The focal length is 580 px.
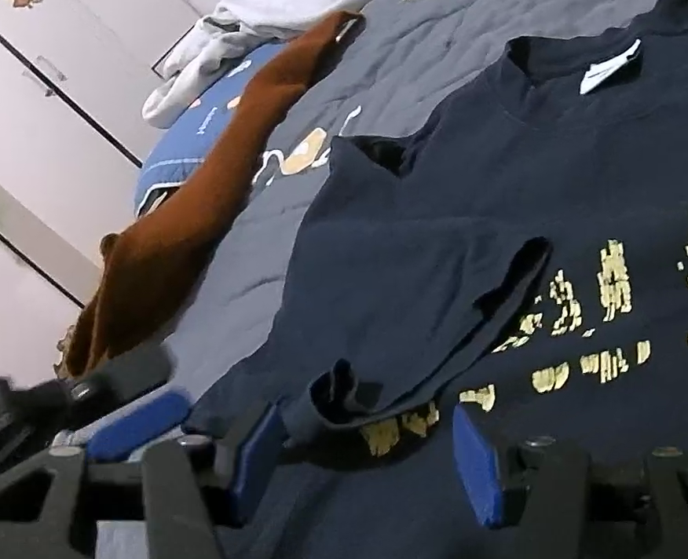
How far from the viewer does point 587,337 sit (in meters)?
0.205

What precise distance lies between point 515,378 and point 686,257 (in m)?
0.080

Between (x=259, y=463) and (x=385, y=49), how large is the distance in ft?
1.987

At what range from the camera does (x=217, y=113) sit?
960 mm

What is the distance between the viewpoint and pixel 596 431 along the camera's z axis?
7.05 inches

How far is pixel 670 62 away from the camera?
266 mm

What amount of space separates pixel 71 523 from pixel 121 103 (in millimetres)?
2144

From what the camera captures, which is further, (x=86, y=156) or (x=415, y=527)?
(x=86, y=156)

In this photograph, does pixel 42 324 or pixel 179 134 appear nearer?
pixel 179 134

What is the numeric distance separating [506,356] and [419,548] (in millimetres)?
84

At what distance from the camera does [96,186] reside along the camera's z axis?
1.865m

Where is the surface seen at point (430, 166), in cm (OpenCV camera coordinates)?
(5.5, -7.3, 37.1)

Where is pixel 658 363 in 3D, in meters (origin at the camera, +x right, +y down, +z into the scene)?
(0.106, 0.029, 0.177)

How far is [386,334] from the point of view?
28.9 centimetres

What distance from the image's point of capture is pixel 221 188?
63.2 centimetres

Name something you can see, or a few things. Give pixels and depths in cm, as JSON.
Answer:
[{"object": "navy T-shirt", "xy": [649, 236], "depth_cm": 19.8}]

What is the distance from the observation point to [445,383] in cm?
24.0
